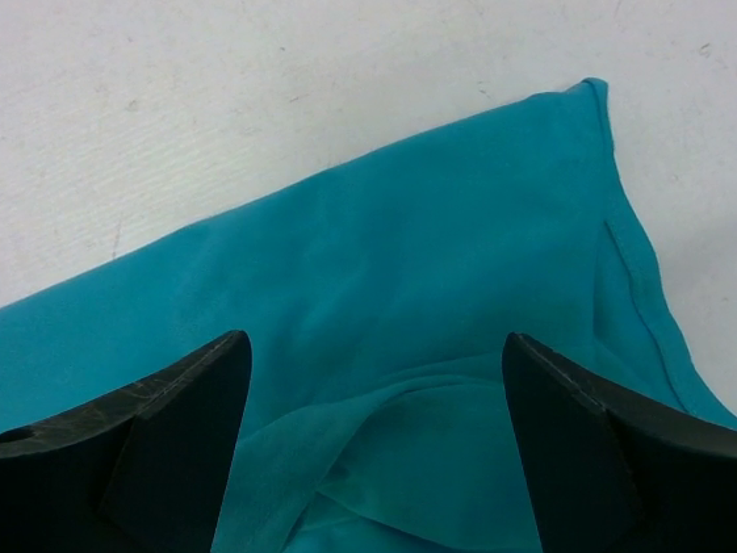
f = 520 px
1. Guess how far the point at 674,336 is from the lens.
About 0.196 meters.
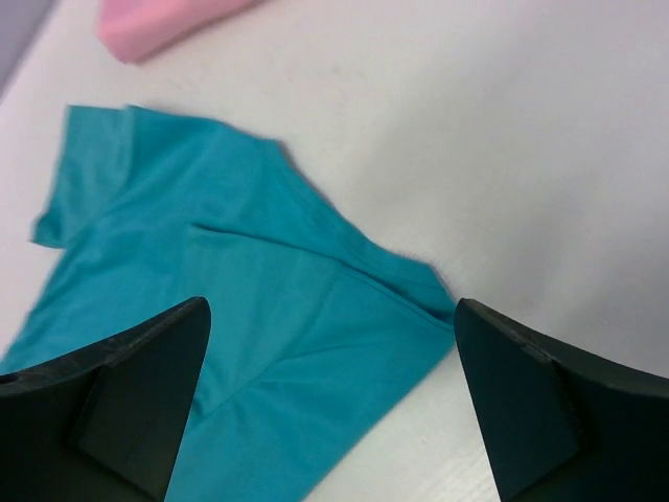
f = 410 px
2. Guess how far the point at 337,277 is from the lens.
About 0.286 meters.
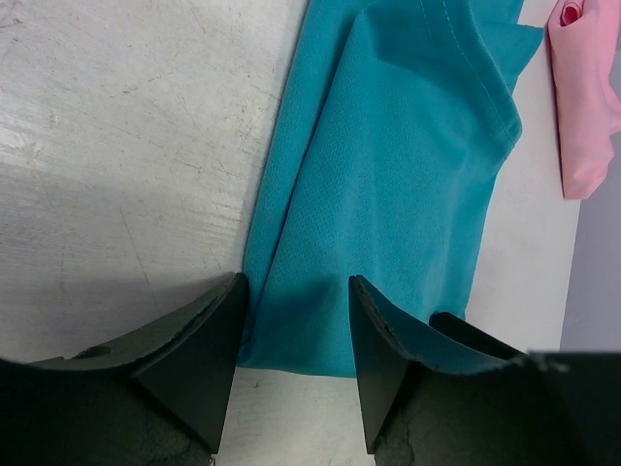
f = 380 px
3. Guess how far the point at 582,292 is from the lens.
About 0.615 meters.
